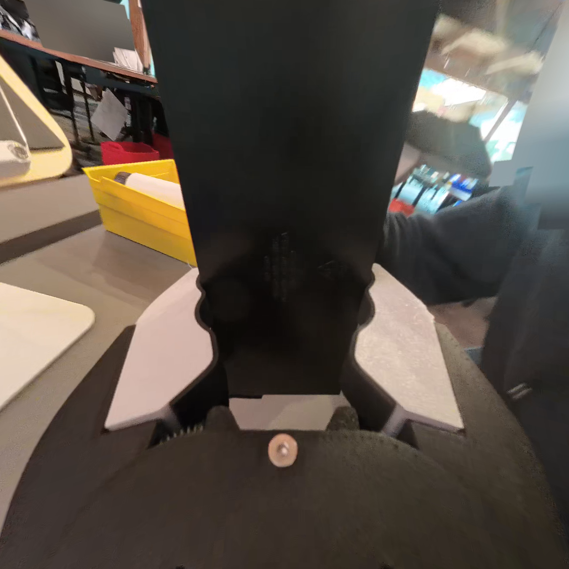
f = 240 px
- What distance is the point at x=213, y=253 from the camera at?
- 95 mm
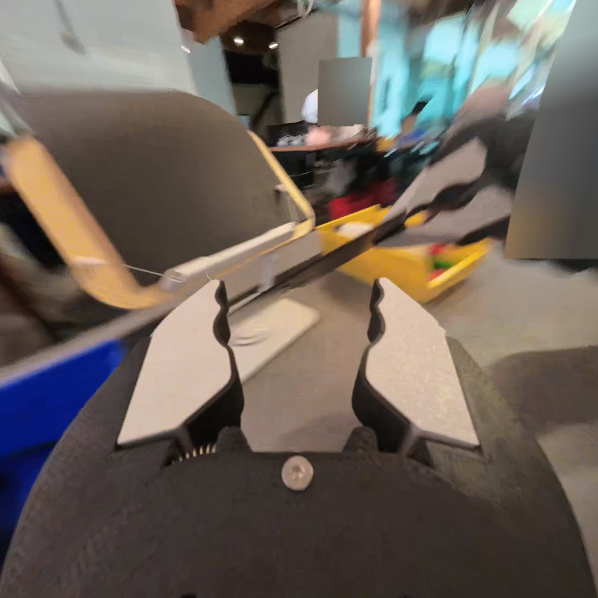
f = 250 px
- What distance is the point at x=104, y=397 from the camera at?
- 67 mm
